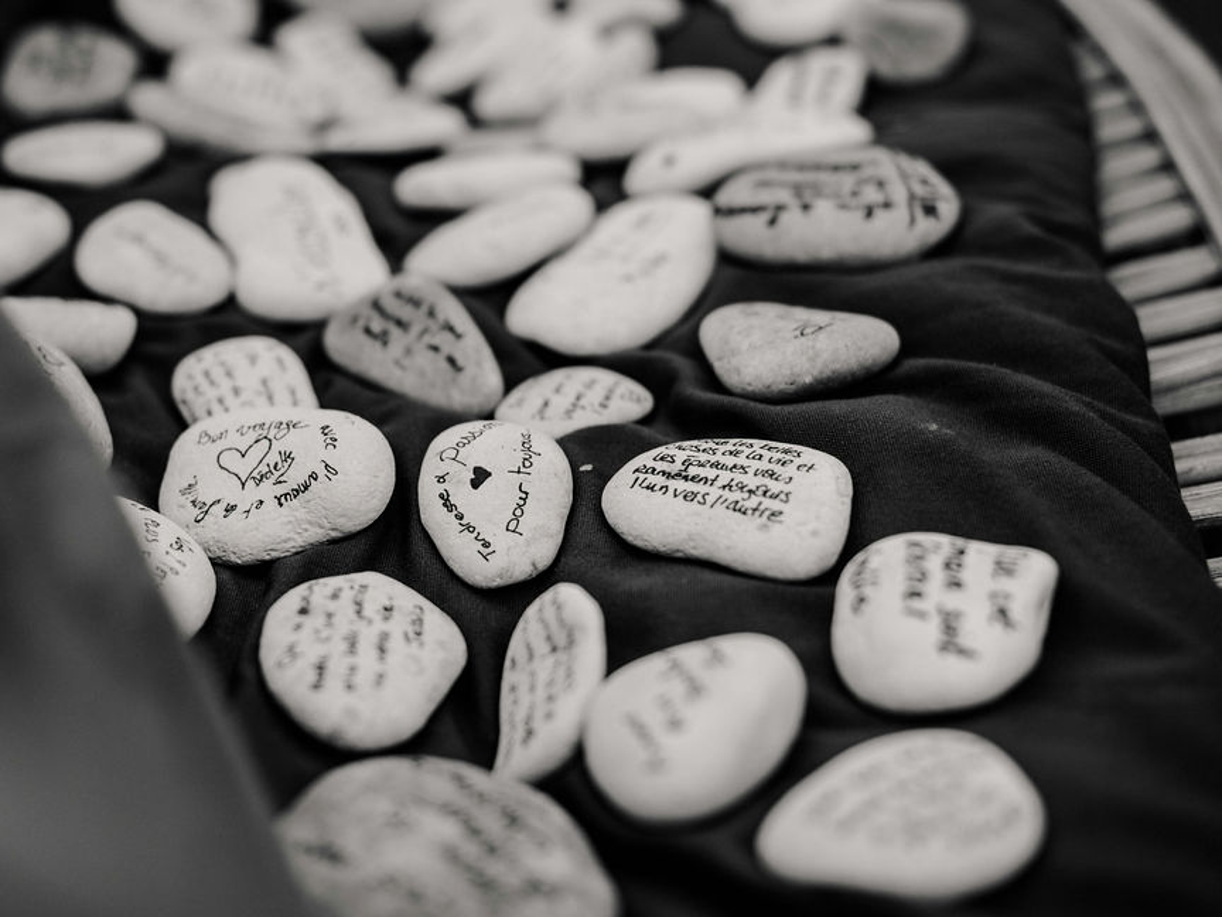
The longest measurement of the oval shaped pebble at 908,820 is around 58 millimeters.
